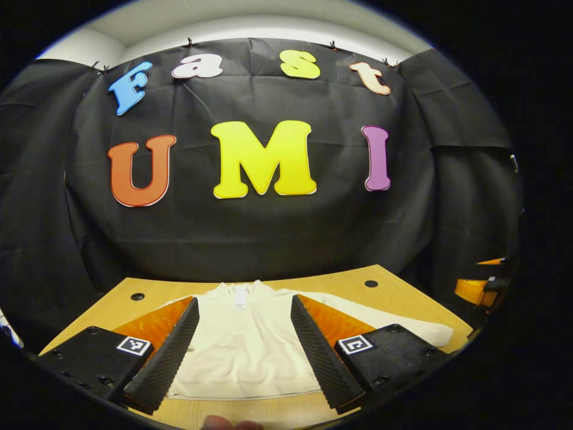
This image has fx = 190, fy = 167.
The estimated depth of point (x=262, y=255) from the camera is sixty-three centimetres.
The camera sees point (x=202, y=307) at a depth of forty-two centimetres.
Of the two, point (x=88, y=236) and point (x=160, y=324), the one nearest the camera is point (x=160, y=324).
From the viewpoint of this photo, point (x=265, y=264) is sixty-four centimetres away.
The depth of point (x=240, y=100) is fifty-five centimetres.
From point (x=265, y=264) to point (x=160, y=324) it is fifty-eight centimetres.
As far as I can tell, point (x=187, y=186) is fifty-six centimetres from the camera.
